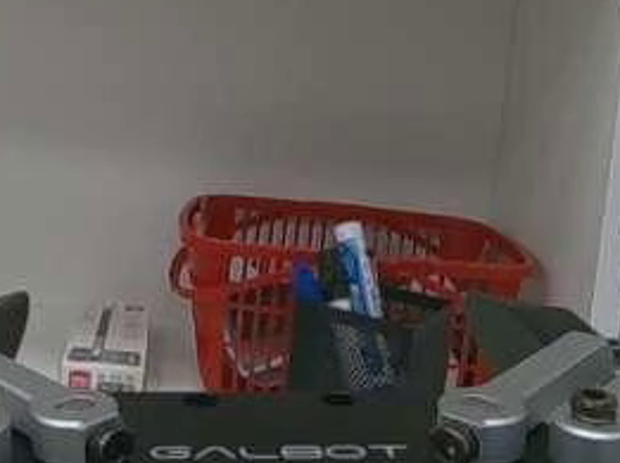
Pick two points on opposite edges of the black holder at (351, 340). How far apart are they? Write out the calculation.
Actual size: about 8.6 cm
Opposite edges: (293, 337), (447, 346)
Apparent size = sqrt((447 - 293)^2 + (346 - 337)^2) = 154 px
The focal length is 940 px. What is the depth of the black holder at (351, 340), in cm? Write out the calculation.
Distance from the camera = focal length * actual size / apparent size = 940 * 8.6 / 154 = 52.5 cm
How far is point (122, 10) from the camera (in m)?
0.781
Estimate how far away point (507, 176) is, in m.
0.747
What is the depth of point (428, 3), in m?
0.771
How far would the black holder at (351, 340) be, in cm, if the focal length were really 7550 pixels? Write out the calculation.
Distance from the camera = focal length * actual size / apparent size = 7550 * 8.6 / 154 = 421.6 cm
